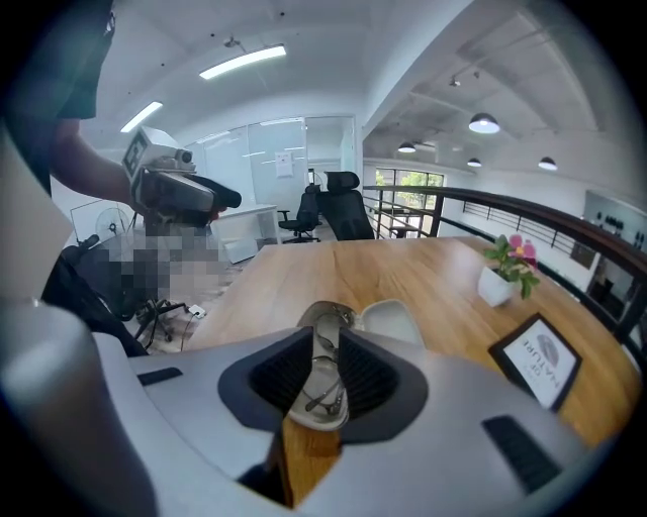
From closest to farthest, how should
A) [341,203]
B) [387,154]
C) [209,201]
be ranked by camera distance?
[209,201]
[341,203]
[387,154]

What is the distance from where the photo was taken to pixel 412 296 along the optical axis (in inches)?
10.86

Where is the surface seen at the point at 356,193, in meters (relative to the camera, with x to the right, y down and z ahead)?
(0.276, -0.567, 1.323)

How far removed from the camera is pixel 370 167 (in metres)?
4.914

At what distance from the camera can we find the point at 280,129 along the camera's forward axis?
7.581 feet

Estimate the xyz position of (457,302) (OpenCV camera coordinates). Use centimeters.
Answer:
(26.0, 9.3, 24.1)

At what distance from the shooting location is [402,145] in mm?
3697

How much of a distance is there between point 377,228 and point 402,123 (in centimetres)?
425.7

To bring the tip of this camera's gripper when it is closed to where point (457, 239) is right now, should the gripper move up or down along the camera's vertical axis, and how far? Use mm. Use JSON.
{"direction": "up", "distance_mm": 120}

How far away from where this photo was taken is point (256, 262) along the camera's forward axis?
0.451m

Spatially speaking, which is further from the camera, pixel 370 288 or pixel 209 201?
pixel 370 288

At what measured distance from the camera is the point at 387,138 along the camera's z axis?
4216mm

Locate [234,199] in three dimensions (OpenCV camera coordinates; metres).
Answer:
(-0.135, -0.082, 0.197)

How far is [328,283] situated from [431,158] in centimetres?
657.0

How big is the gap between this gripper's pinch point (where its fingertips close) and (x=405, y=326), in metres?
0.135

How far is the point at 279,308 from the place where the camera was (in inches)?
10.63

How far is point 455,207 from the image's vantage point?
533.0 centimetres

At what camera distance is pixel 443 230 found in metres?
4.163

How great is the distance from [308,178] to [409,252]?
2.743 meters

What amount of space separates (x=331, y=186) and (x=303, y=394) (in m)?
1.227

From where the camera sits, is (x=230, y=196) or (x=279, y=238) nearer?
(x=230, y=196)

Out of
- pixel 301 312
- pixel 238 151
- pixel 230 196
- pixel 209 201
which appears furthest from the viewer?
pixel 238 151

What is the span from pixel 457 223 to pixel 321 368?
1162 millimetres

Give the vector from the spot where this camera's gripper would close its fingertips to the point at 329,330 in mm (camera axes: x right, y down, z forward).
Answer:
(11, 48, 86)

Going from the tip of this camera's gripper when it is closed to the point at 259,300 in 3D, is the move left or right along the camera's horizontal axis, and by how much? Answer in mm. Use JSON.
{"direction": "left", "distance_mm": 129}

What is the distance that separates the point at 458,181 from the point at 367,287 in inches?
318.43

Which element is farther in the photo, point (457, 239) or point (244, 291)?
point (457, 239)
